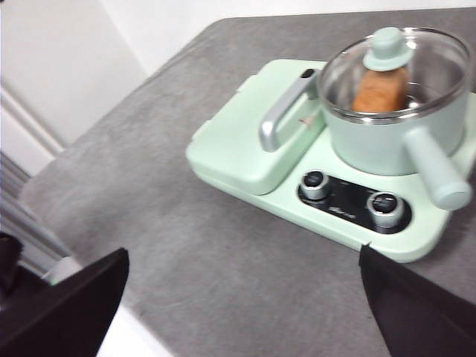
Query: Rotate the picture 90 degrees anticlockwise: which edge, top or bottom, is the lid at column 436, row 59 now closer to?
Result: Top
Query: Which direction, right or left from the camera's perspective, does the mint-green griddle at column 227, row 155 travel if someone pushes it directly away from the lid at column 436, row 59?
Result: Left
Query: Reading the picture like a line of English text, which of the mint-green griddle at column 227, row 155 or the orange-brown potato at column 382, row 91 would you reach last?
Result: The orange-brown potato
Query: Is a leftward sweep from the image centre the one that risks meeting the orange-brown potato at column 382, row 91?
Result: No
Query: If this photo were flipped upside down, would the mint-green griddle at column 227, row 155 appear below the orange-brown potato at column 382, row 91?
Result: No
